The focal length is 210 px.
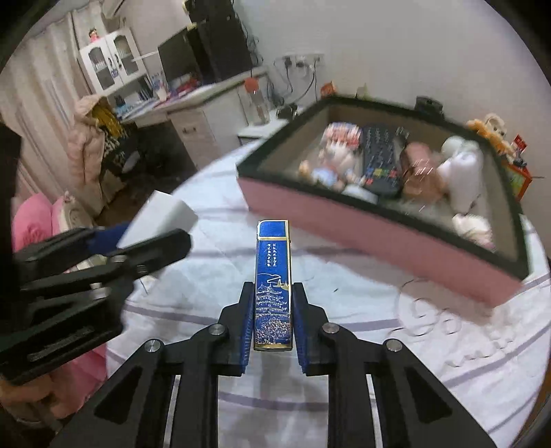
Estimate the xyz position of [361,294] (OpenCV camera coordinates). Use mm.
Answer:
(69, 44, 149)

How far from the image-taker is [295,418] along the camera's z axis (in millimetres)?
103

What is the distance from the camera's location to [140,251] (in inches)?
3.76

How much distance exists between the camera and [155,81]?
4.647 ft

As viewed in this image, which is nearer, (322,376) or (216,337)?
(216,337)

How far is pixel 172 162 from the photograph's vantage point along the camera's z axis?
1.59 m

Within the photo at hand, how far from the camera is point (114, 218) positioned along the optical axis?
1.60 metres

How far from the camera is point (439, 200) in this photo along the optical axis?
0.18 metres

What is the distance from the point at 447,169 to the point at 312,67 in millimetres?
1031

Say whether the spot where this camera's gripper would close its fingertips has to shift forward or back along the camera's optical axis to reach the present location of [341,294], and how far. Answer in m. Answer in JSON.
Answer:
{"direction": "forward", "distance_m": 0.023}

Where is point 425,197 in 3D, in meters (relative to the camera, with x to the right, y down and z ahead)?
(0.149, -0.038, 0.164)

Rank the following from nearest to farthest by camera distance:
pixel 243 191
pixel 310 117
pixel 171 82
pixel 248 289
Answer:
pixel 248 289 → pixel 243 191 → pixel 310 117 → pixel 171 82

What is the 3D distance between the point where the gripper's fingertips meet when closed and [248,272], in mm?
58

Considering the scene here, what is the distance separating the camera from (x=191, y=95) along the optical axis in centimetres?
78.9

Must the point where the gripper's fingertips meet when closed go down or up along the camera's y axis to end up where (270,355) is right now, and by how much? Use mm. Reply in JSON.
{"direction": "down", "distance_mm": 49}

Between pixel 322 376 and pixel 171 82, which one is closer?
pixel 322 376

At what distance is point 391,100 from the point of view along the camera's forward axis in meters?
0.74

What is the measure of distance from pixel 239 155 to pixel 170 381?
308mm

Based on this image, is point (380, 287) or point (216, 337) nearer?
point (216, 337)

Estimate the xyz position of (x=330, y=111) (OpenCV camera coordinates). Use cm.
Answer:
(9.6, -20.5, 29.6)

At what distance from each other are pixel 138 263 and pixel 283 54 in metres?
1.26

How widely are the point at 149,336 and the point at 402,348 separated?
19.8 centimetres

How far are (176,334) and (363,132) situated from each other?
1.060 ft

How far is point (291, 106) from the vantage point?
102.7 cm

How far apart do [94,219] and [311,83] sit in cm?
225.9

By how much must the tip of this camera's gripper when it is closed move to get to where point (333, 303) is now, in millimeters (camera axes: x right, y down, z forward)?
(46, 14, 21)

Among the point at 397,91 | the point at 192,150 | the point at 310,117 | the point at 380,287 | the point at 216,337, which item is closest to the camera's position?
the point at 216,337
